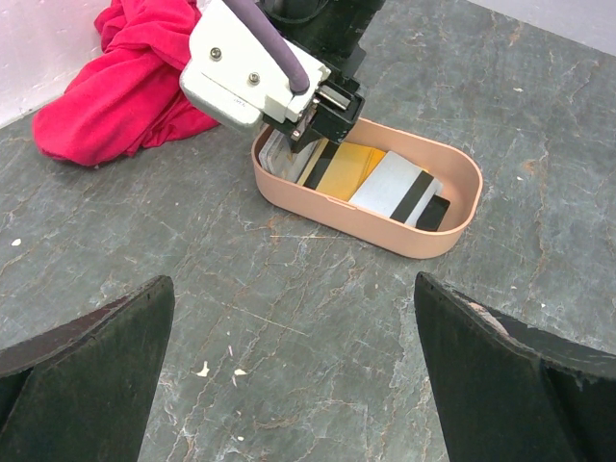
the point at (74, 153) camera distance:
0.35m.
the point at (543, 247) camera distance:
0.36m.
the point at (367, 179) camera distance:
0.37m.
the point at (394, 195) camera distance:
0.36m.
